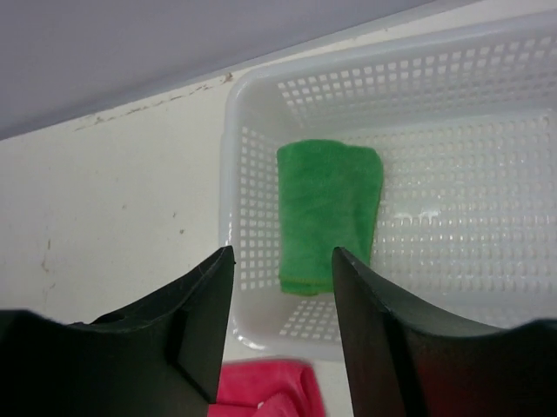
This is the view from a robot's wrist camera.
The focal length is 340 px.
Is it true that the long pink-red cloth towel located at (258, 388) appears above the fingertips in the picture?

no

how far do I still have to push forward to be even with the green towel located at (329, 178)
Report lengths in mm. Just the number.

159

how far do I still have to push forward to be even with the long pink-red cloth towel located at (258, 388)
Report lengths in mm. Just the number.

16

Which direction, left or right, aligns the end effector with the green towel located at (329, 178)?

right

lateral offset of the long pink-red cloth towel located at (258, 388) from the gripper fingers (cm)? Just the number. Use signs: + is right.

-3.1

